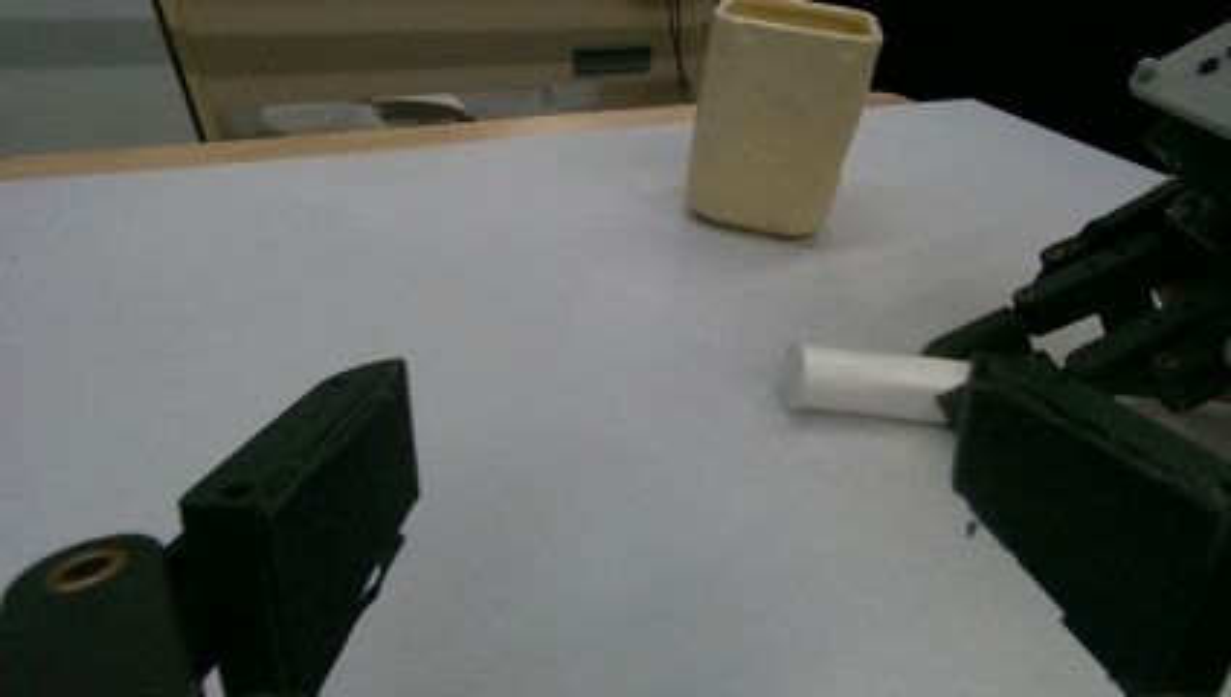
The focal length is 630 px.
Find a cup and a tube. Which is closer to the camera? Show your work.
Cup: at (785, 117), depth: about 31.4 cm
Tube: at (872, 381), depth: about 23.8 cm
Compare the depths: 23.8 < 31.4
Answer: tube
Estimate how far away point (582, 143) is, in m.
0.45
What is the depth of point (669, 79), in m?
1.63
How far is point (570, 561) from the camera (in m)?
0.19
